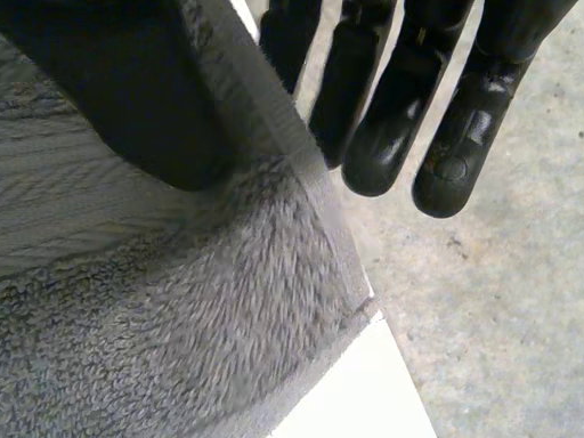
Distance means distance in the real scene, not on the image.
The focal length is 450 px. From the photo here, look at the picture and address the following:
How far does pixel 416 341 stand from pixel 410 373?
0.04 metres

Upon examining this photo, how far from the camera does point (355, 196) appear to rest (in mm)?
520

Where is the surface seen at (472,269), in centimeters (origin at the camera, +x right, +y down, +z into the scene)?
(19.6, 5.5, 48.5)

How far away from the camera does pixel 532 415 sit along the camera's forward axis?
47.9 cm

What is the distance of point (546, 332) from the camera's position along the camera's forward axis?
46.5 cm

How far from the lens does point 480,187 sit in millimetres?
472

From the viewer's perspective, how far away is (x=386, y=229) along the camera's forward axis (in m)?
0.51

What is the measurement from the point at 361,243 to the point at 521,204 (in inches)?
6.94

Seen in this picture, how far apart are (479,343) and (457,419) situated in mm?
93

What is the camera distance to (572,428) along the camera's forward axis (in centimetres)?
46.6

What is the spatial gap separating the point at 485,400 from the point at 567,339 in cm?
11.1

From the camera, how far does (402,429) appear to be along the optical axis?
17.51 inches

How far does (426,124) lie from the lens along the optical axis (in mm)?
487

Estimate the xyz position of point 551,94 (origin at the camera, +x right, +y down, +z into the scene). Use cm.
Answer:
(26.1, -12.6, 43.9)

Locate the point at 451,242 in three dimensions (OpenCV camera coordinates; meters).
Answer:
(0.174, 0.025, 0.489)

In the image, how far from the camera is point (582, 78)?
1.405 ft

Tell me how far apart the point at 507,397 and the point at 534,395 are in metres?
0.03

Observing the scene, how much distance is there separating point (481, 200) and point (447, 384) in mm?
212
